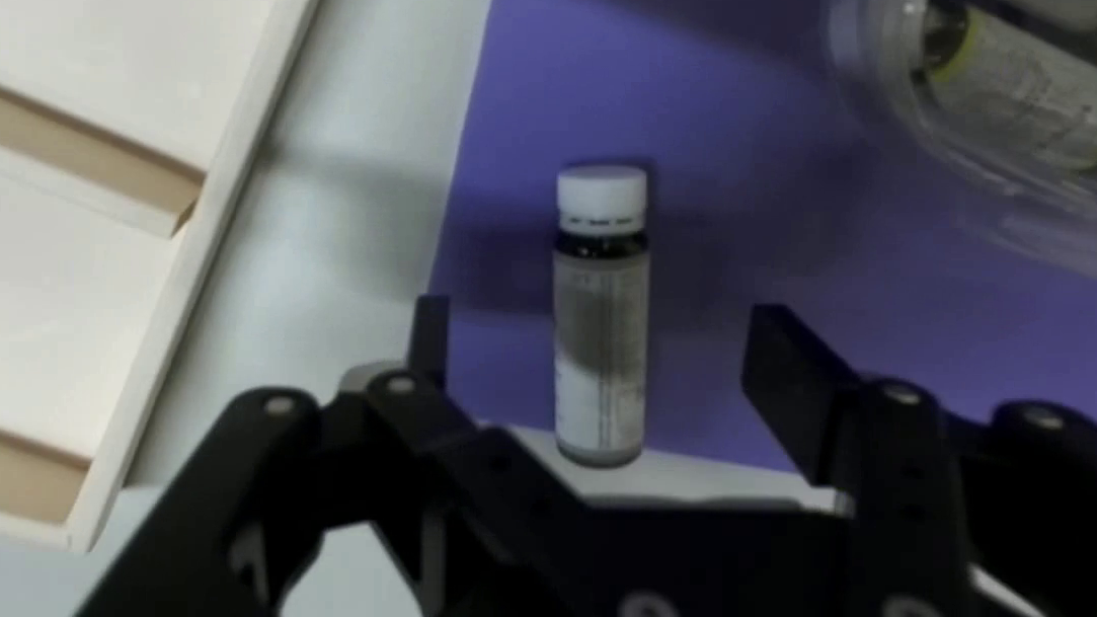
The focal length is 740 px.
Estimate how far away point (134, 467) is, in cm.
21.3
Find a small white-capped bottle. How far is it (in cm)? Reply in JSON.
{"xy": [602, 334], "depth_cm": 19.7}
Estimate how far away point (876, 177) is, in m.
0.210
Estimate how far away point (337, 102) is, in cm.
18.9
